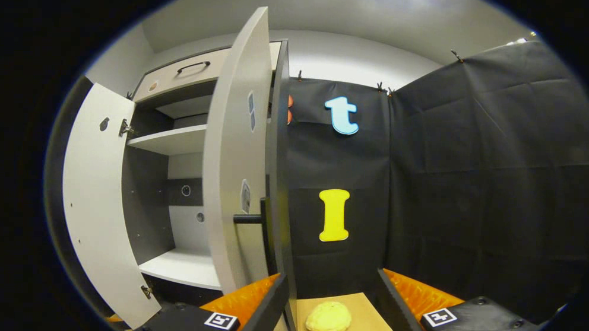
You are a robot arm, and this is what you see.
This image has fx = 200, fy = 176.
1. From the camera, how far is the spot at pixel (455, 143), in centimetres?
Roughly 60 cm.
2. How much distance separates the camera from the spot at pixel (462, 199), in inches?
Roughly 21 in.
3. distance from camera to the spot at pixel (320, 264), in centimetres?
Roughly 92 cm.
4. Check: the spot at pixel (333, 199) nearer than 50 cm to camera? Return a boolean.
False
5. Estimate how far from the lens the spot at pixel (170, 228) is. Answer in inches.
Roughly 26 in.
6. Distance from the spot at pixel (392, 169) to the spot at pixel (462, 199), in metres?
Roughly 0.50 m.
